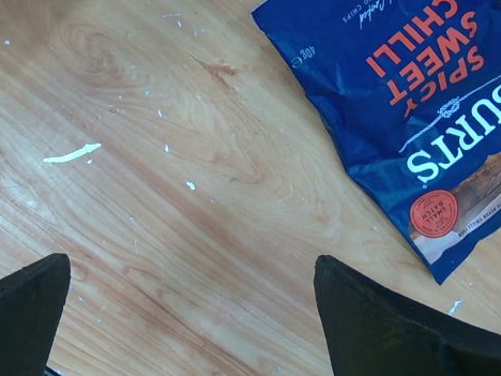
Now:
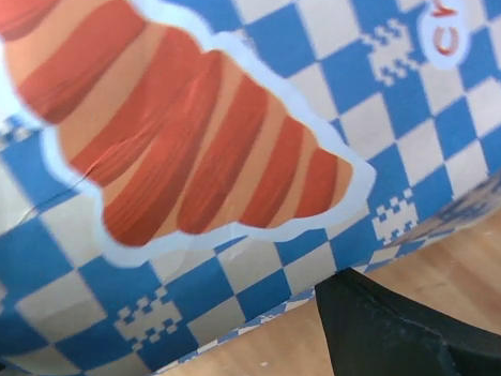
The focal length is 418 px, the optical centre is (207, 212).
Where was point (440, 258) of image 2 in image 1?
out of view
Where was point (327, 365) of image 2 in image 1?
[76, 32]
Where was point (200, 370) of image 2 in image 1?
out of view
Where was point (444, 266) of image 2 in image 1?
out of view
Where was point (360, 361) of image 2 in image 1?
on the gripper
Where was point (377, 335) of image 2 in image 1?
on the gripper
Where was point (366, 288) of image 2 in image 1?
on the gripper
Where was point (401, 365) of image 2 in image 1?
on the gripper
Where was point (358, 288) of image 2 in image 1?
on the gripper
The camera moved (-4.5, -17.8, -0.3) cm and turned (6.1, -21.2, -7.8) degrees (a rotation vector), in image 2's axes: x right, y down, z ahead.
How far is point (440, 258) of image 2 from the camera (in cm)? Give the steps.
Same point in image 1: out of view, so can't triangulate
Depth ≈ 25.1 cm
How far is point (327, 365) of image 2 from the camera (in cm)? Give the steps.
Same point in image 1: (76, 32)
Lens distortion: small
Without the rotation = (76, 32) rotated by (-6.1, 21.2, 7.8) degrees = (257, 83)
Parallax in y = 83 − 365 = -282 px
Pixels from centre = 83 − 212 = -129 px
Depth = (focal length × move down − pixels from centre × move ahead) / parallax = (418 × (-17.8) − (-129) × (-0.3)) / (-282) = (-7440.4 − 38.7) / (-282) = -7479.1 / (-282) = 26.5 cm
